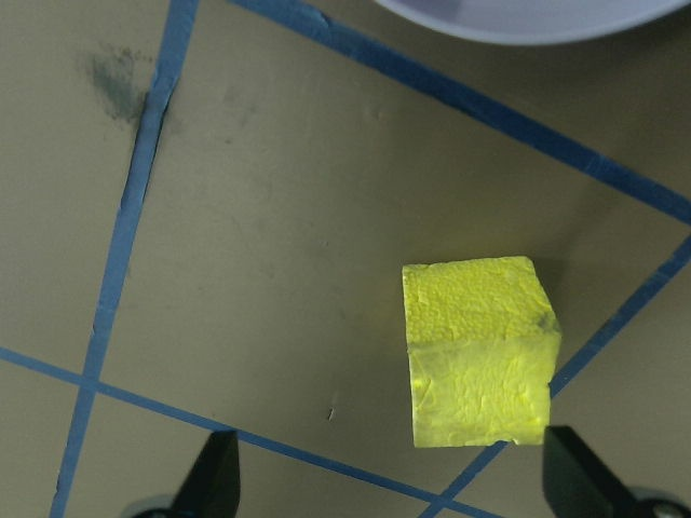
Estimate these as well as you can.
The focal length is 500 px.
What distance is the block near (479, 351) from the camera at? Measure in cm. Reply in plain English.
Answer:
Its depth is about 18.1cm.
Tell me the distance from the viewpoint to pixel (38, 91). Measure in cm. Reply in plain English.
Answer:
The depth is 19.8cm.
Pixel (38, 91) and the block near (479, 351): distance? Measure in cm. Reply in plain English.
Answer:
Just about 19.9cm.
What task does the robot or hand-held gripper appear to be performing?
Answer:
Possibly picking up an object.
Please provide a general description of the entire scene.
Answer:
A yellow block-like object with a textured face rests on a tan surface crossed by lines of blue tape. Part of a pale, rounded object is visible at the top edge, and two dark gripper fingers appear at the bottom. A dark smudge marks the surface near the upper left.
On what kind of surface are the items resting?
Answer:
A tan surface marked with blue tape.
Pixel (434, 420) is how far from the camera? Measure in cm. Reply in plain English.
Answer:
Looks like 20.1cm.
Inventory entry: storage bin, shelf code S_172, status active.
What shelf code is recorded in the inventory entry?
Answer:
The recorded shelf code is S_172.
